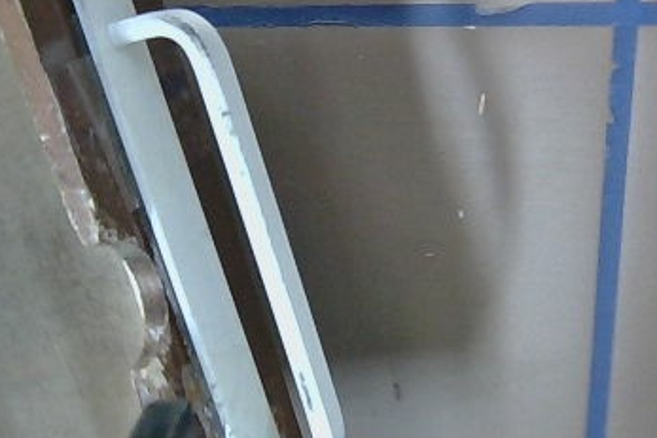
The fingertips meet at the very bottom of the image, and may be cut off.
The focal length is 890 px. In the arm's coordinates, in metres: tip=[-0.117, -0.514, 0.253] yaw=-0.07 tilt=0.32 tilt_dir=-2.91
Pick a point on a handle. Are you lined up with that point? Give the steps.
Handle: at (116, 33)
Where the gripper would land: (580, 131)
Offset right in the picture ≈ -0.124 m
Offset up in the picture ≈ 0.057 m
Picture right, in the arm's axes = (cos(yaw), sin(yaw)) = (cos(-0.07), sin(-0.07)) = (0.998, -0.070)
Picture up, in the arm's axes = (-sin(yaw), cos(yaw)) = (0.070, 0.998)
Move = offset right · picture right + offset up · picture up = -0.124 · (0.998, -0.070) + 0.057 · (0.070, 0.998) = (-0.120, 0.066) m
New position = tip + move = (-0.117, -0.514) + (-0.120, 0.066) = (-0.237, -0.448) m
Distance to move = √((-0.120)² + 0.066²) = 0.137 m
Lined up (within 0.02 m)? 0.137 ≥ 0.02, so no
